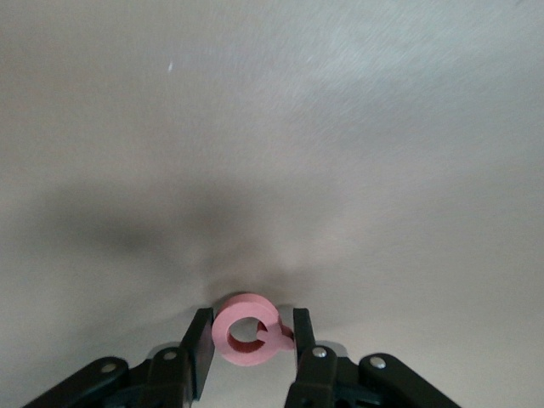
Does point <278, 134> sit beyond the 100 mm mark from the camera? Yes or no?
yes
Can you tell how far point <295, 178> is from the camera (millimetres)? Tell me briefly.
Around 154 mm.
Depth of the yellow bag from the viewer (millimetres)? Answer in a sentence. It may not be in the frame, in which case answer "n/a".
n/a
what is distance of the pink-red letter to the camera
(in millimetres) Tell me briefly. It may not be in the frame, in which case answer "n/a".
168 mm.
